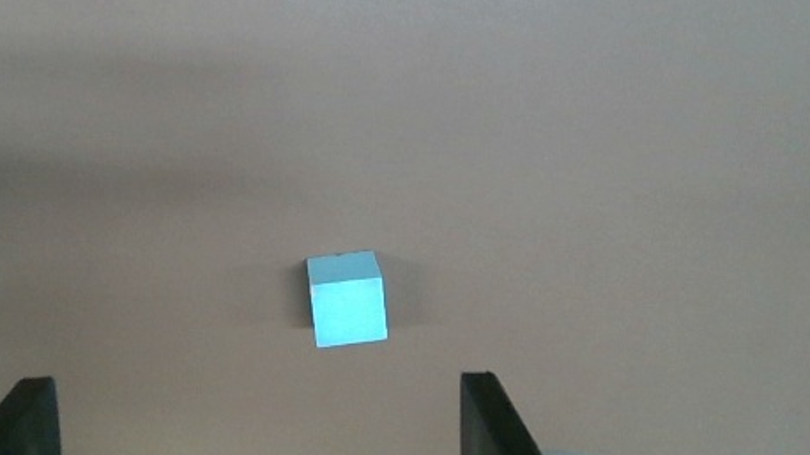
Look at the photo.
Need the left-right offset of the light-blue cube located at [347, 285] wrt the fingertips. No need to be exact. 5 cm to the right
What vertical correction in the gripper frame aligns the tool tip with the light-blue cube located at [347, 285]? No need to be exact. 12 cm down
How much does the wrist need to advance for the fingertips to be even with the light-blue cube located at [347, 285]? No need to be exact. 41 cm
